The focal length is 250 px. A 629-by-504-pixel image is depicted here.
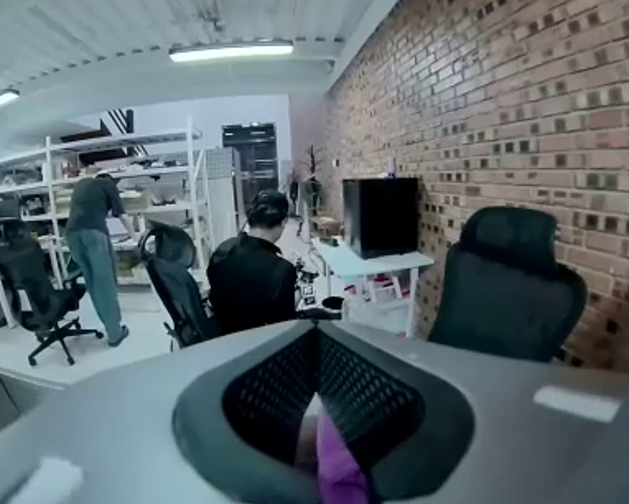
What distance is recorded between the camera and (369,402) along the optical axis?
0.087 metres

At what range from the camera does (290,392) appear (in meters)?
0.099

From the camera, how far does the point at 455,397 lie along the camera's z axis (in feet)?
0.195

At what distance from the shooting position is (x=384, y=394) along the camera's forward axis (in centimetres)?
8.0

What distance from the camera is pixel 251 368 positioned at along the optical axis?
0.249 feet

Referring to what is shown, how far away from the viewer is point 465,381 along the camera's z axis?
0.063m

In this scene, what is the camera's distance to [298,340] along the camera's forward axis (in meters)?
0.101

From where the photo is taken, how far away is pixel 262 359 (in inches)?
3.18
